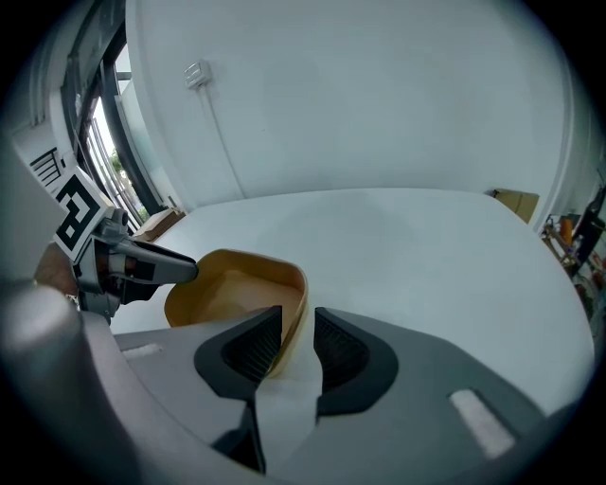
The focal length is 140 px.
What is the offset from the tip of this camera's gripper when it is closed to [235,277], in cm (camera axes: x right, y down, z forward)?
(-8.5, -0.3, 7.7)

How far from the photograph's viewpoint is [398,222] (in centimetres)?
23.0

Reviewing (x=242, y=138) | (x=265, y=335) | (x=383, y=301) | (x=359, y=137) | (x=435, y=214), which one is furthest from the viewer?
(x=242, y=138)

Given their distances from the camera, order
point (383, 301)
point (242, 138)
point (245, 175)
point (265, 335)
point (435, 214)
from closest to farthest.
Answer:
point (265, 335) → point (383, 301) → point (435, 214) → point (242, 138) → point (245, 175)

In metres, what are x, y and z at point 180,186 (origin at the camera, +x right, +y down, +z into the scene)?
(-0.573, -0.256, 0.528)

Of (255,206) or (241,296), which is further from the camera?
(255,206)

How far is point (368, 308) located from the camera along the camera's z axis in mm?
139

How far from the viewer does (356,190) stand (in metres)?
0.355

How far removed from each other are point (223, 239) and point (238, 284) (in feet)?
0.638

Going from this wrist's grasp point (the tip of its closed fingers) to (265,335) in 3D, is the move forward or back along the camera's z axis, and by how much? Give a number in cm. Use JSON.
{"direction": "back", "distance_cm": 2.3}

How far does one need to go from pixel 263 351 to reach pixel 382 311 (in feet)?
0.403

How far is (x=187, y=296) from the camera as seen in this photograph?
0.490ft

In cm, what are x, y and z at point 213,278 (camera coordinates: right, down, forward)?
(-12.4, 5.4, 17.8)

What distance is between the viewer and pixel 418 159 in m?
0.341

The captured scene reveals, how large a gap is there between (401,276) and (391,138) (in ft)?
1.338

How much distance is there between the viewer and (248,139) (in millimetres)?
398

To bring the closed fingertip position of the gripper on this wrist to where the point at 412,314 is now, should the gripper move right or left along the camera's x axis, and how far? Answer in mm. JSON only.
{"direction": "right", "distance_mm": 123}

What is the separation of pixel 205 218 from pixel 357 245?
20.23 inches

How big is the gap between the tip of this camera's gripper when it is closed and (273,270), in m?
0.060

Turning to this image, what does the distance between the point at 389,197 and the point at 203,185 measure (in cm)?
69.2

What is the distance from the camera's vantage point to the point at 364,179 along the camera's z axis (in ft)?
1.393

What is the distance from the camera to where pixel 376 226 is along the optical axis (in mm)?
235

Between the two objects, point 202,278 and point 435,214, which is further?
point 435,214

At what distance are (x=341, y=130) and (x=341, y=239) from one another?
337 mm

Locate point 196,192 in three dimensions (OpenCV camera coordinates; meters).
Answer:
(-0.490, -0.222, 0.557)

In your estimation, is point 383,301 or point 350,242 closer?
point 383,301

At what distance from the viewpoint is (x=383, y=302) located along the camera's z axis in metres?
0.138
